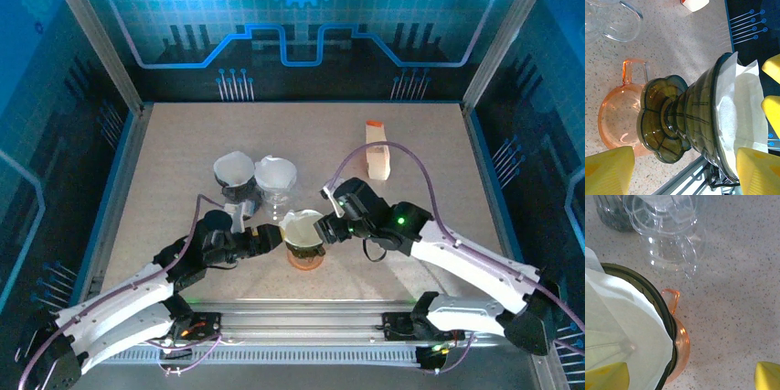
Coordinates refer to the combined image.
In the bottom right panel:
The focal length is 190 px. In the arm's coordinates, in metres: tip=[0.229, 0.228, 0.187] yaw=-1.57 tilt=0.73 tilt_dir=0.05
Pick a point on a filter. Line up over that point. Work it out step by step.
Filter: pixel (593, 330)
Where the gripper would land: (696, 360)
Offset right in the image: about -0.084 m
Offset up in the image: about 0.028 m
Image right, in the arm's axes = (cos(yaw), sin(yaw)) = (cos(-1.57), sin(-1.57)) = (0.001, -1.000)
Image up, in the arm's axes = (-sin(yaw), cos(yaw)) = (1.000, 0.001)
Move = offset right * image right + offset up * image up = -0.084 * (0.001, -1.000) + 0.028 * (1.000, 0.001) = (0.028, 0.084) m
Target = tip + move = (0.229, 0.228) + (0.028, 0.084) = (0.257, 0.312) m
Distance to move = sqrt(0.028^2 + 0.084^2) = 0.089 m
Lined up before moving (within 0.02 m)? 0.089 >= 0.02, so no
